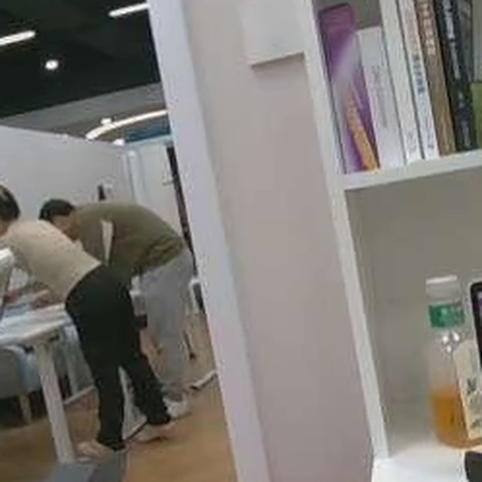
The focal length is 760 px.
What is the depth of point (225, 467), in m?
3.283
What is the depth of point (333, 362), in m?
1.172
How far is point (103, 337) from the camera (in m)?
3.522
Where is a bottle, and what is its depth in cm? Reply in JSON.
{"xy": [451, 378], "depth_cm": 89.8}
